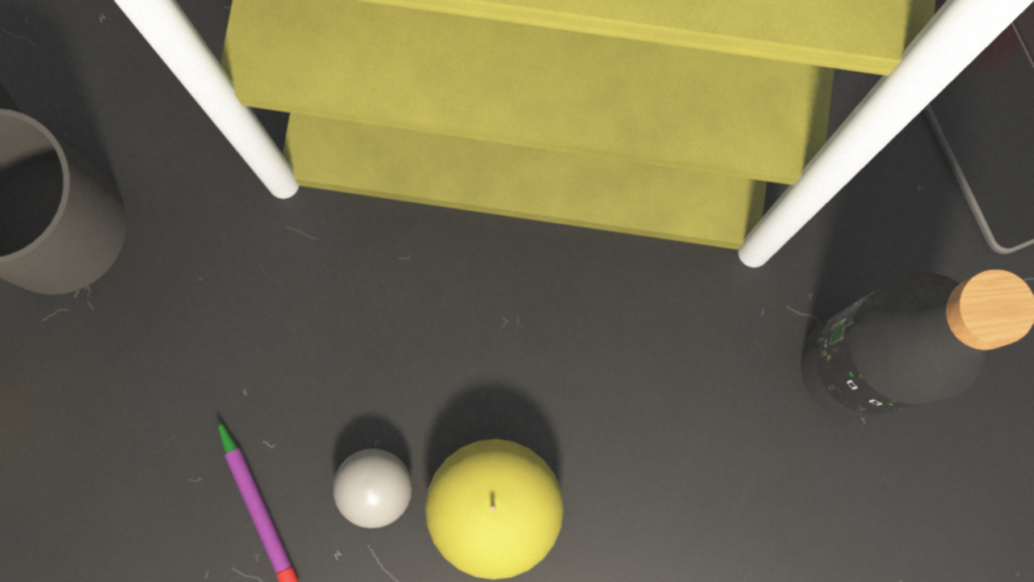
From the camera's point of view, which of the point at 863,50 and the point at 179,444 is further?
the point at 179,444

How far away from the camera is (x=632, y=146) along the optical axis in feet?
1.94

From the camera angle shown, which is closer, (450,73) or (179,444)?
(450,73)

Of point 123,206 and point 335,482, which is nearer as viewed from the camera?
point 335,482

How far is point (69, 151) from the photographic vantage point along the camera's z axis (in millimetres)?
687

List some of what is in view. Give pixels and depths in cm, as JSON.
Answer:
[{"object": "ball", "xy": [372, 488], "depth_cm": 69.9}]

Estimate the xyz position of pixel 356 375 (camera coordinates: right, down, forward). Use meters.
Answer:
(-0.091, 0.048, 0.751)

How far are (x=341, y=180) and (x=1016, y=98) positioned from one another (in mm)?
394

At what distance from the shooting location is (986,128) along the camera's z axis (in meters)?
0.76

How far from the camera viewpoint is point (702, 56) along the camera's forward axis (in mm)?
599

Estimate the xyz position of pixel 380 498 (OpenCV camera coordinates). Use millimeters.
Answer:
(-73, 110, 699)

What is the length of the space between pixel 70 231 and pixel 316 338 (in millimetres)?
148

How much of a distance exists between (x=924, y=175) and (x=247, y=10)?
0.40m

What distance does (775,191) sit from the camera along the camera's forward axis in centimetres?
76.7

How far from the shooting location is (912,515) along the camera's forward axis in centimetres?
73.8

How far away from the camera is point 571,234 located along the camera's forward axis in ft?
2.50

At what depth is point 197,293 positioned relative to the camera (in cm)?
75.9

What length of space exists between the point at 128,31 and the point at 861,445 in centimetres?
49.0
